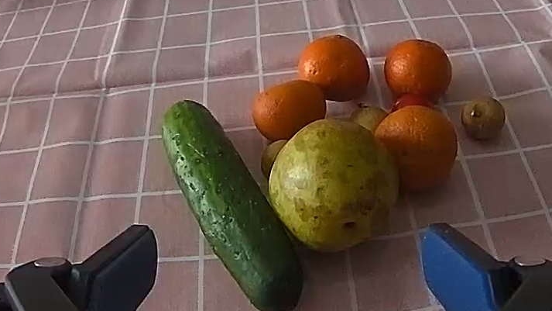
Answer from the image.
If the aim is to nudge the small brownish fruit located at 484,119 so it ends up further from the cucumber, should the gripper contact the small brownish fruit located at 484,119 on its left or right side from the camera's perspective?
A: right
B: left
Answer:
B
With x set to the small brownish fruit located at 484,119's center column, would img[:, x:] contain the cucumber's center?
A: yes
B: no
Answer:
B
